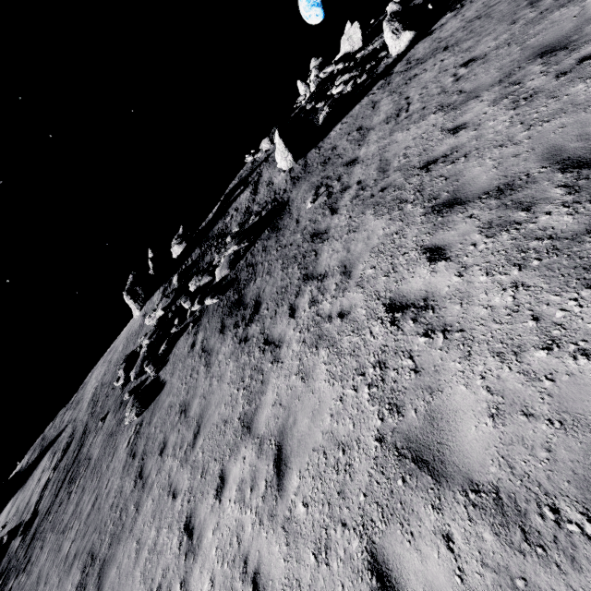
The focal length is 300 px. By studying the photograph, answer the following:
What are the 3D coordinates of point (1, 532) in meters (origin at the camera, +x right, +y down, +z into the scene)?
(-16.36, 13.18, 16.44)

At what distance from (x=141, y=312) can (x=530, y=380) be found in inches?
900

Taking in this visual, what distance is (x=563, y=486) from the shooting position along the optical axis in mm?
2090

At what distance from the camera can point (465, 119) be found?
22.2ft

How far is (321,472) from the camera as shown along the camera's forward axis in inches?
154

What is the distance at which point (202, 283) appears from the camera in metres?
15.8

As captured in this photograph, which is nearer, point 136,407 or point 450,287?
point 450,287

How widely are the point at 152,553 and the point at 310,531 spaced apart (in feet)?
16.2

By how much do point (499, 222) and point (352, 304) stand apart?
2.68 metres

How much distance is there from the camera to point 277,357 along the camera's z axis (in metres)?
7.09

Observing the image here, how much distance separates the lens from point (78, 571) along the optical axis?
8.25 meters

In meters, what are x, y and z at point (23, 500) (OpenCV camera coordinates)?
(-15.54, 11.74, 16.89)

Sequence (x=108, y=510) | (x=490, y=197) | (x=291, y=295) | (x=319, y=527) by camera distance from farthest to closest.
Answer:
(x=108, y=510), (x=291, y=295), (x=490, y=197), (x=319, y=527)

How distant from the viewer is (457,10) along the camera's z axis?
14.6m

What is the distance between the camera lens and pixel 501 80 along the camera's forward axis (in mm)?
6547

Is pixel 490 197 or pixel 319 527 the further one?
pixel 490 197

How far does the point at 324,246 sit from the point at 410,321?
16.8ft

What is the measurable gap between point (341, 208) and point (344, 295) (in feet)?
15.0

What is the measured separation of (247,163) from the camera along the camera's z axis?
25844 millimetres

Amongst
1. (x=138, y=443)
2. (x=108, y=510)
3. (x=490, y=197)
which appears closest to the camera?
(x=490, y=197)

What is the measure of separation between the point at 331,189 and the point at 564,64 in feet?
23.3

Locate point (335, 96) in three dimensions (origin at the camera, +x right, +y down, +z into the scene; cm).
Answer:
(290, -1438, 2136)

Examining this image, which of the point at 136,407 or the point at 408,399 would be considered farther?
the point at 136,407
